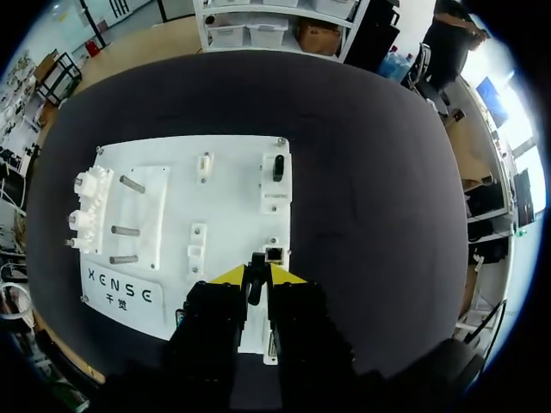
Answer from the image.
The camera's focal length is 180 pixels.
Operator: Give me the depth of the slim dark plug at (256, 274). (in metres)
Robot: 0.105 m
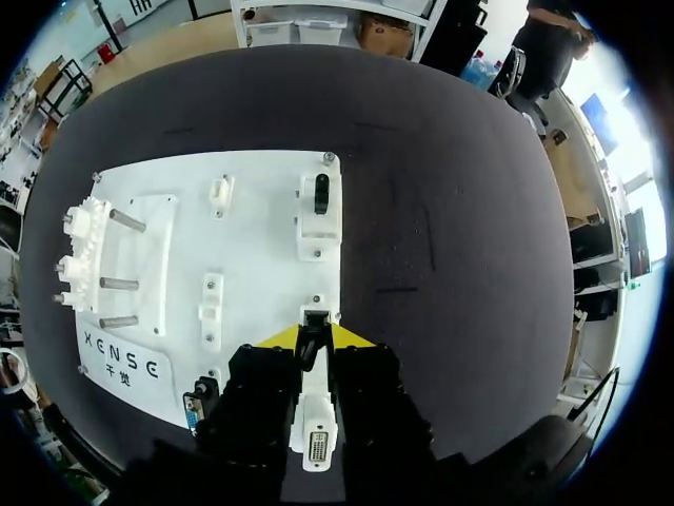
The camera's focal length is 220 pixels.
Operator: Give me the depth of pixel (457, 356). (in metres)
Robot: 0.162 m
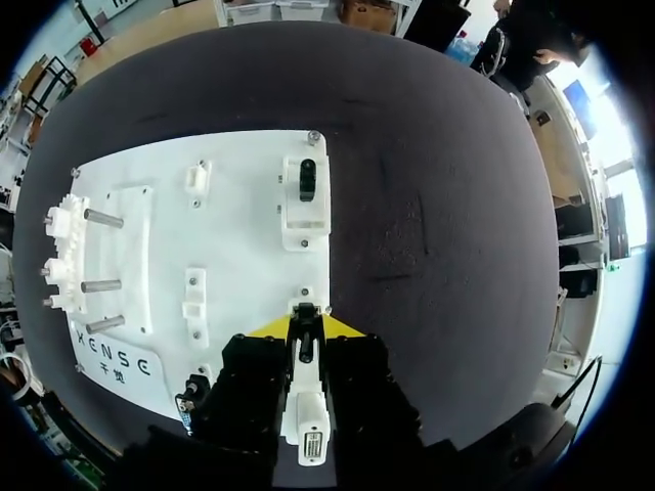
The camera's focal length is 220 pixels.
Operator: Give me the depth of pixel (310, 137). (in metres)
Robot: 0.146 m
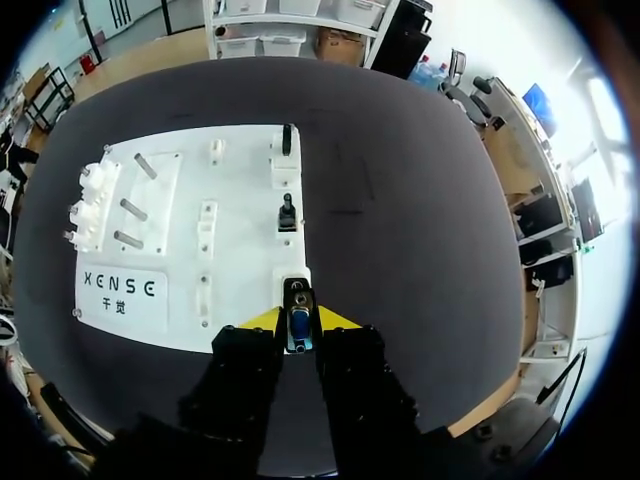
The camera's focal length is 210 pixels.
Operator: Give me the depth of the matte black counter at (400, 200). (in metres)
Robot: 0.243 m
